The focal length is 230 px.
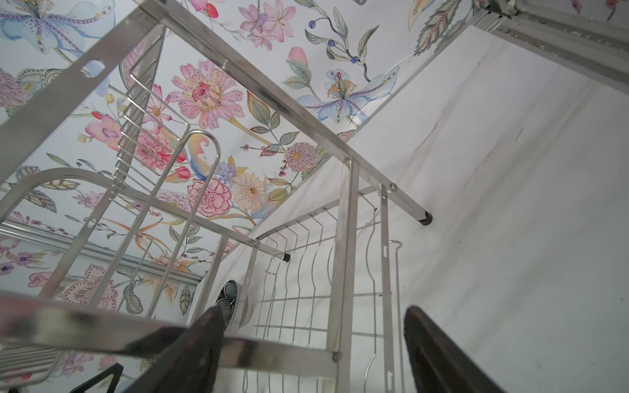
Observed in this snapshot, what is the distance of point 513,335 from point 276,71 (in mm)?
506

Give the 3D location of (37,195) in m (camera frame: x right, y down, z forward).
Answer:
(-0.790, -0.003, 0.647)

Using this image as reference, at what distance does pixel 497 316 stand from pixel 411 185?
0.17 m

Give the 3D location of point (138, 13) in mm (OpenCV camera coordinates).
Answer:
(-103, -101, 130)

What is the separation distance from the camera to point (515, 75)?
0.29 meters

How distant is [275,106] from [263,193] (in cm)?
52.8

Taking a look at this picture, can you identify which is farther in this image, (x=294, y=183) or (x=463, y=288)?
(x=294, y=183)

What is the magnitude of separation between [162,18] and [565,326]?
349 millimetres

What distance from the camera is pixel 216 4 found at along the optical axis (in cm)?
38.6

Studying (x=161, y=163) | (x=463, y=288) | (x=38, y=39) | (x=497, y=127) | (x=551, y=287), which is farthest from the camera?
(x=161, y=163)

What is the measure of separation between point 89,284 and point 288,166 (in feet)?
2.53

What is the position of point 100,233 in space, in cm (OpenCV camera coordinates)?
(-71.8, 11.5, 77.2)

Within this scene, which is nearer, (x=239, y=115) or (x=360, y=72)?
(x=360, y=72)

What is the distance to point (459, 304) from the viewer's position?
24.3cm

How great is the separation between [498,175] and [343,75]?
1.130 ft

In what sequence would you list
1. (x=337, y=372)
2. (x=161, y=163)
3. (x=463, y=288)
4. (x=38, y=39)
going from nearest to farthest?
(x=337, y=372), (x=463, y=288), (x=38, y=39), (x=161, y=163)

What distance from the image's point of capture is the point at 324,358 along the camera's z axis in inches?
5.65

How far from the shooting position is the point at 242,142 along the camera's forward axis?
0.58 meters

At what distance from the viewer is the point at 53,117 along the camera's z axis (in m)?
0.10

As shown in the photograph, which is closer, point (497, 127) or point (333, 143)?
point (333, 143)

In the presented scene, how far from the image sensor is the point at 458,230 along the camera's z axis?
270 millimetres

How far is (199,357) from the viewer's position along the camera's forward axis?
7.7cm

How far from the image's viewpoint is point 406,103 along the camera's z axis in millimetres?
424
